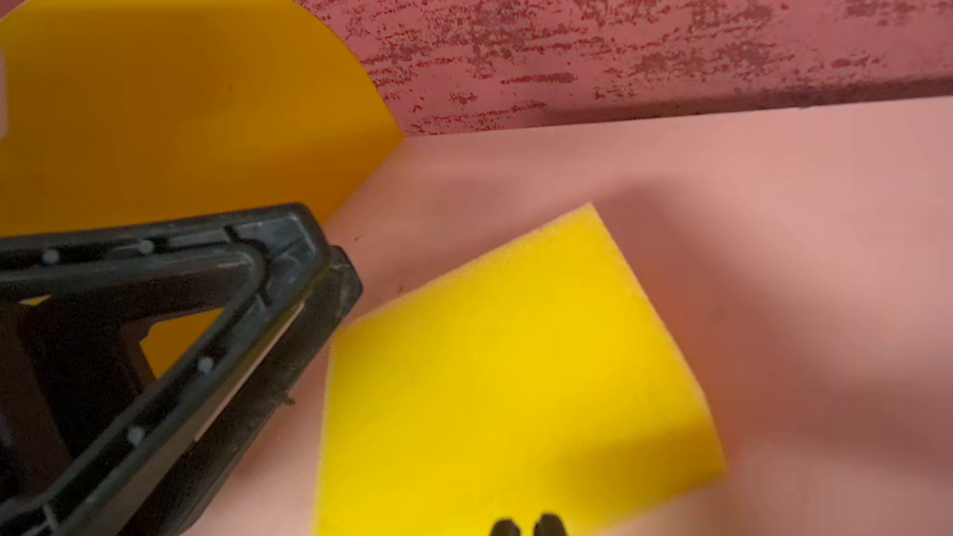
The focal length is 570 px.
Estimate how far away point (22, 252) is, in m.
0.105
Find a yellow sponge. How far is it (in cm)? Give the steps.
Position in the image: (513, 392)
Edges: (317, 501), (667, 333)
Apparent span = √((667 − 317)² + (501 − 333)²) = 388 px
Physical span ≈ 8.2 cm
Distance from the camera = focal length × physical span / apparent span = 570 × 8.2 / 388 = 12.0 cm
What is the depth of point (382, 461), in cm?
12.2
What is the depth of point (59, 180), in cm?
20.6
